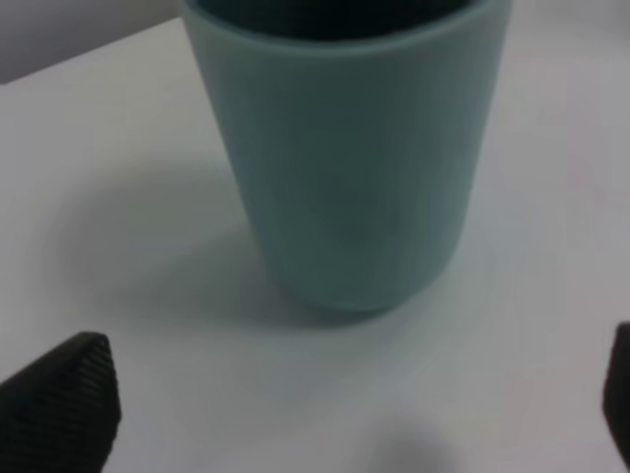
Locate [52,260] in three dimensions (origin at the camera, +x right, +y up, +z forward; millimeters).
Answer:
(-82, -9, 188)

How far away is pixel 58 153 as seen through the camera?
0.735 ft

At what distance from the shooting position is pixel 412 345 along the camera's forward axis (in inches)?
6.23

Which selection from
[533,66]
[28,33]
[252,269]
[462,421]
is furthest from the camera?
[28,33]

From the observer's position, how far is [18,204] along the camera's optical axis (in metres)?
0.21

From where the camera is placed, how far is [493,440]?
5.55 inches

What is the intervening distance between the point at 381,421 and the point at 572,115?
135 mm

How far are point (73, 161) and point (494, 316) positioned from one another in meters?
0.16

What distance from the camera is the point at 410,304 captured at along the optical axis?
167 mm

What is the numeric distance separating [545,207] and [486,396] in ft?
0.23

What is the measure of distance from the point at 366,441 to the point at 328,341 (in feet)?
0.09

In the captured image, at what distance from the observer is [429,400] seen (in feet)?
0.49

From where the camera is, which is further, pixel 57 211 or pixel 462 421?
pixel 57 211

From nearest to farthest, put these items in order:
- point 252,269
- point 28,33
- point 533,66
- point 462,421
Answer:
1. point 462,421
2. point 252,269
3. point 533,66
4. point 28,33

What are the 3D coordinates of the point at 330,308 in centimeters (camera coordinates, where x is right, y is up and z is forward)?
(0.4, -2.1, 16.8)

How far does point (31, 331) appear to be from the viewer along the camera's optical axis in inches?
6.76

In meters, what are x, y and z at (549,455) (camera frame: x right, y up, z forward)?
(0.054, -0.051, 0.138)

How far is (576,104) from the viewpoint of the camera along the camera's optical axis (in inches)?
8.63

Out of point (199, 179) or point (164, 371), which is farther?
point (199, 179)

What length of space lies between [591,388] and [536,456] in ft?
0.08

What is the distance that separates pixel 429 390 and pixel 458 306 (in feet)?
0.09

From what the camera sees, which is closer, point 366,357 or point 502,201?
point 366,357

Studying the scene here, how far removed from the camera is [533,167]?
200 millimetres
